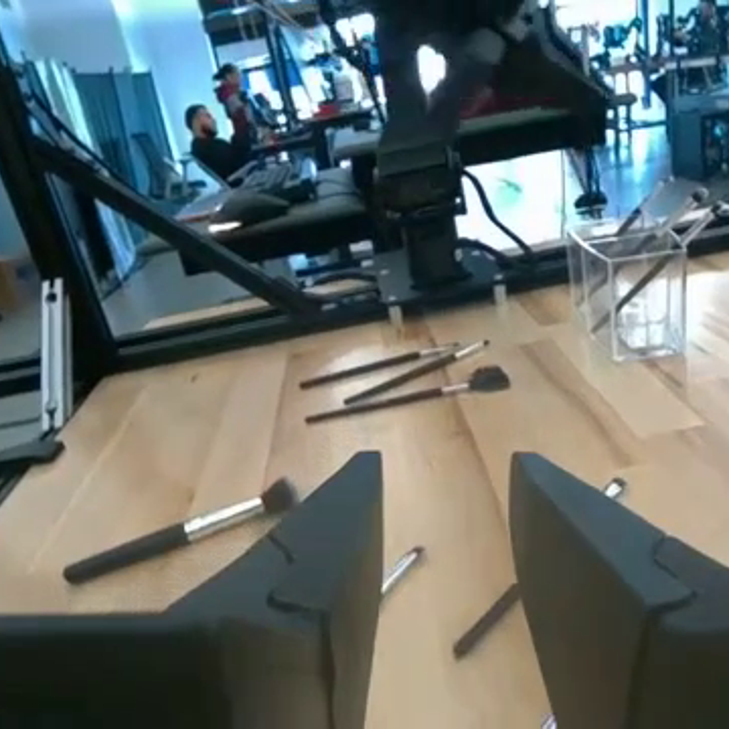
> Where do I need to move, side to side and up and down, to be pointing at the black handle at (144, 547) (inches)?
5.8 in left, then 6.6 in down
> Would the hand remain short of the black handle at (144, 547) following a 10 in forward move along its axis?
no
